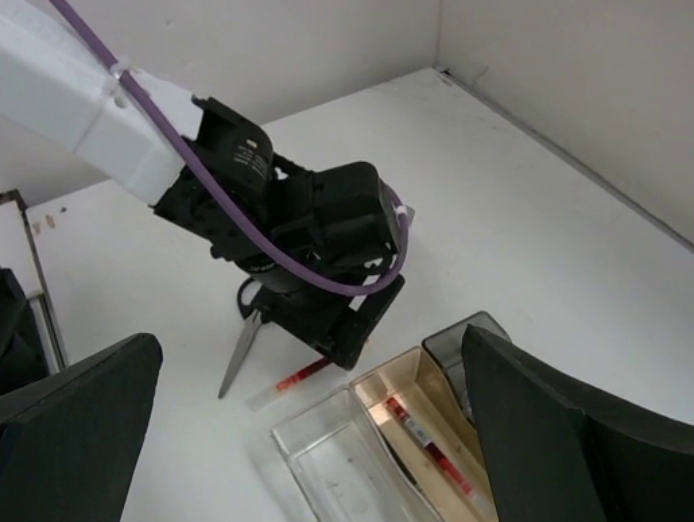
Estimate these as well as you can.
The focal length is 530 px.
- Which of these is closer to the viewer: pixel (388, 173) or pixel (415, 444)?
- Pixel (415, 444).
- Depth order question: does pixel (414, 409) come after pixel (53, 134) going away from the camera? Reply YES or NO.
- YES.
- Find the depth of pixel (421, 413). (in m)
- ~0.515 metres.
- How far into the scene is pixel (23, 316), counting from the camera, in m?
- ~0.588 metres.
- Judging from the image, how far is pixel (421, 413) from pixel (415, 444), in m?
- ~0.032 metres.
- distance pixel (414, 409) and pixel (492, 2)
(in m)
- ~0.633 metres.
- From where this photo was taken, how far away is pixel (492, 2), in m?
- ~0.818 metres.
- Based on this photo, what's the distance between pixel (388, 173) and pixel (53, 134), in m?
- ~0.516 metres.
